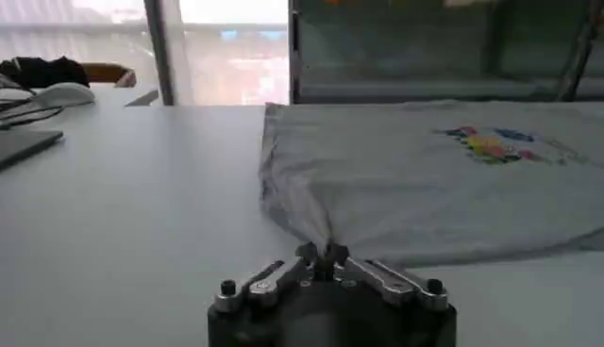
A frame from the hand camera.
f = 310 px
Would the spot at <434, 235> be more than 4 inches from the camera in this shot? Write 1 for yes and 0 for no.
1
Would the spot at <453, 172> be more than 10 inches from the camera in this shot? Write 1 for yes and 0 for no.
1
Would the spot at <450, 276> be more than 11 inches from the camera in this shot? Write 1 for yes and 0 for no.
0
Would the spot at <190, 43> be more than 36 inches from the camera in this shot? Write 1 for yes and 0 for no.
1
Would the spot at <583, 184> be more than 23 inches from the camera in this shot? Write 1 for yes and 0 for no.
0
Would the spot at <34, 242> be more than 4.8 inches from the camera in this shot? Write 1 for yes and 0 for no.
1
